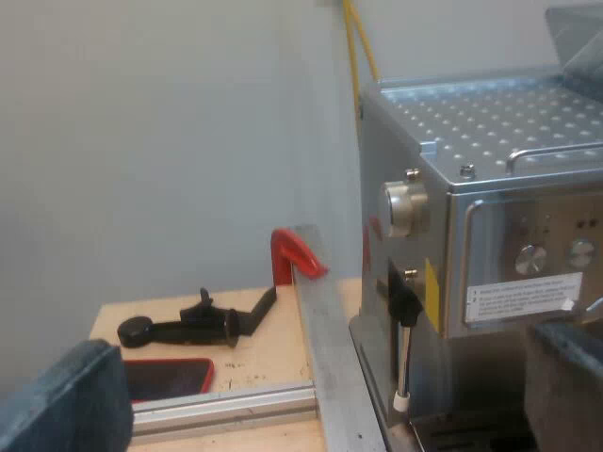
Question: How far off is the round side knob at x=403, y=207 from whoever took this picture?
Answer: 367 mm.

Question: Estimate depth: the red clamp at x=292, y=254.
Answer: 767 mm.

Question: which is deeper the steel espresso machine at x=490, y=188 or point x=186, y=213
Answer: Point x=186, y=213.

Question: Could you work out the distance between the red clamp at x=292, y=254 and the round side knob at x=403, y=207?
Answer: 410 mm.

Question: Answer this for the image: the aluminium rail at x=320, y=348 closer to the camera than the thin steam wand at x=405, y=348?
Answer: Nope.

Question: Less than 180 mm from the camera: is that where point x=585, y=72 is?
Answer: Nope.

